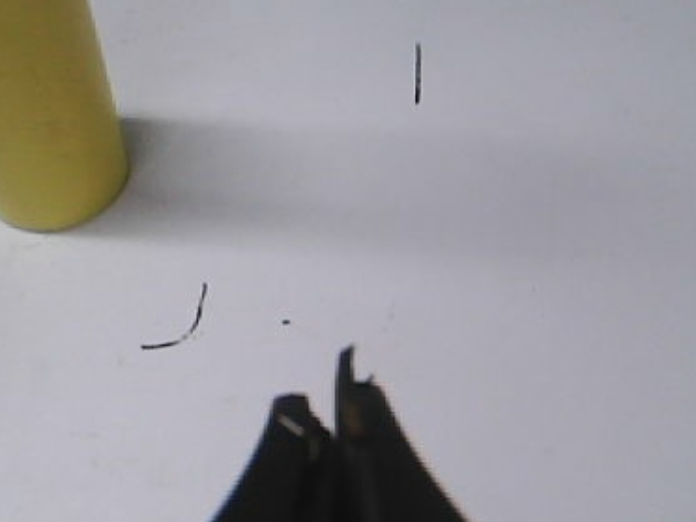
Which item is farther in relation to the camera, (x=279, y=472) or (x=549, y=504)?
(x=549, y=504)

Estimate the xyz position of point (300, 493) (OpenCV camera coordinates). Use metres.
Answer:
(-0.005, 0.022, 0.088)

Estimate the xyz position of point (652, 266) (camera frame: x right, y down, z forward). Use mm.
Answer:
(124, 2, 383)

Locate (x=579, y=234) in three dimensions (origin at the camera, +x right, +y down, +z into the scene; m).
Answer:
(0.096, -0.011, 0.390)

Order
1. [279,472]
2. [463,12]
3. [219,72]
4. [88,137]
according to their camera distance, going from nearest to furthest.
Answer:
[279,472] < [88,137] < [219,72] < [463,12]

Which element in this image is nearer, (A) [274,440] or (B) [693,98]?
(A) [274,440]

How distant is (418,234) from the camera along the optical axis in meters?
0.386

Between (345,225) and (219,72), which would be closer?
(345,225)

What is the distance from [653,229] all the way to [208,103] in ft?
0.662

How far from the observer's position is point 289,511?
0.277ft

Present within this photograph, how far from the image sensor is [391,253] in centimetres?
38.1

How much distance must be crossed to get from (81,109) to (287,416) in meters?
0.252

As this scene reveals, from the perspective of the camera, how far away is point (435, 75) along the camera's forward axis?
1.414ft

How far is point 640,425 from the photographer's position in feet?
1.139

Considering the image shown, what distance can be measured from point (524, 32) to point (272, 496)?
0.395 m

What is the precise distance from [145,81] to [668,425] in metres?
0.265

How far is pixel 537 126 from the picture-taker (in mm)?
419

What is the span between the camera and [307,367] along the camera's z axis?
1.160 feet

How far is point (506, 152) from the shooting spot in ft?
1.347

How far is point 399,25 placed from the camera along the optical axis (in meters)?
0.446

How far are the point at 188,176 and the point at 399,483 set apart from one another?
31.9 cm

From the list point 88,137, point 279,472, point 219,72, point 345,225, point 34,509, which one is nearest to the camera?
point 279,472

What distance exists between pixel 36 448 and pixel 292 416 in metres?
0.254
